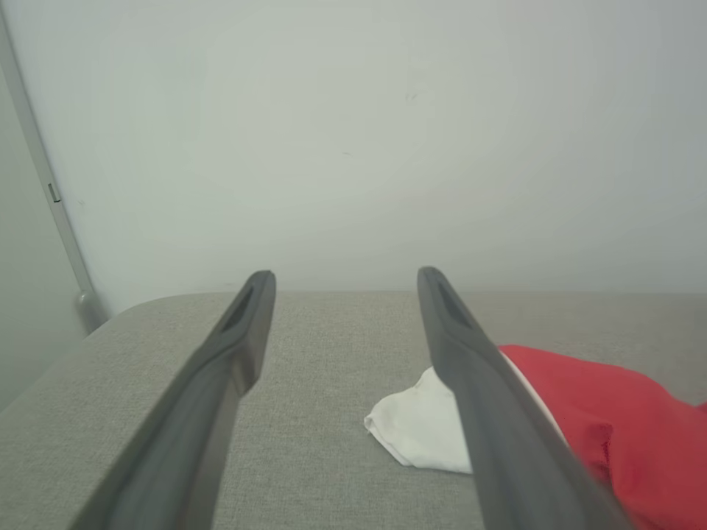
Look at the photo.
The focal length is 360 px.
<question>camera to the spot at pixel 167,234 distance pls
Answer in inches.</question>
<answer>26.9 in</answer>
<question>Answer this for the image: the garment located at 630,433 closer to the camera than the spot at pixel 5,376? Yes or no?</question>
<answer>Yes</answer>
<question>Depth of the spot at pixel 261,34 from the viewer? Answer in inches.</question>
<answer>21.0 in</answer>
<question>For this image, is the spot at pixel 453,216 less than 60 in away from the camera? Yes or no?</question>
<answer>Yes</answer>
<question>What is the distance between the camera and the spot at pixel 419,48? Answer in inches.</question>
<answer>20.7 in</answer>
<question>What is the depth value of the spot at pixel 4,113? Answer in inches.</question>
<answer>21.5 in</answer>
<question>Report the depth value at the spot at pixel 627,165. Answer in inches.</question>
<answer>22.6 in</answer>
